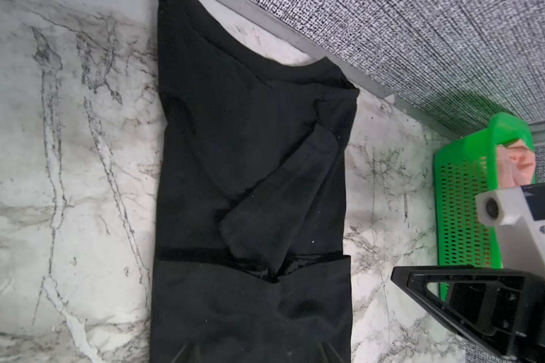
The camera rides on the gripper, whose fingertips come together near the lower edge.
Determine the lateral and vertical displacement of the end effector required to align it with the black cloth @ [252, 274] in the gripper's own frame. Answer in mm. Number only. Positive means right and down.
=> (-1, 70)
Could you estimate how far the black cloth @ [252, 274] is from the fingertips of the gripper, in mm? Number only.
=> 145
